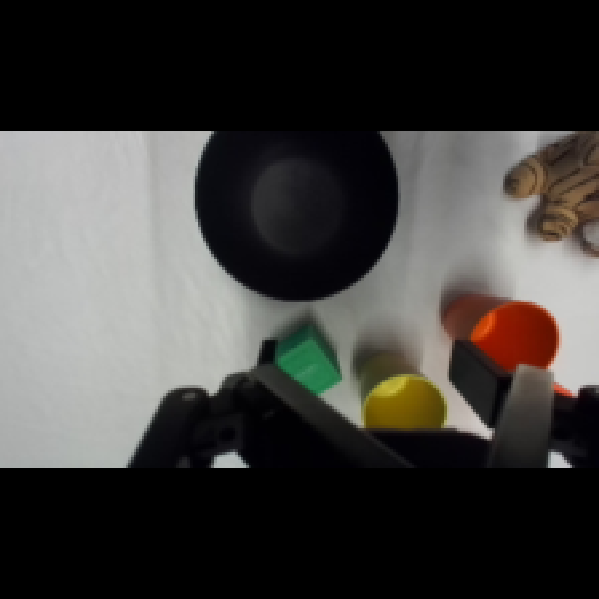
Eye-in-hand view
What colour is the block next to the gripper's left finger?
The block is green.
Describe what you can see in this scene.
A robot gripper is reaching over a white surface that holds a bowl, a small block and a couple of cups. A brown figure with dark markings lies near the right edge. Black bars fill the top and bottom of the picture.
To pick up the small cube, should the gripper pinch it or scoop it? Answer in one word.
Pinch
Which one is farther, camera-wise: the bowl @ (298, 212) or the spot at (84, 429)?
The spot at (84, 429) is the more distant one.
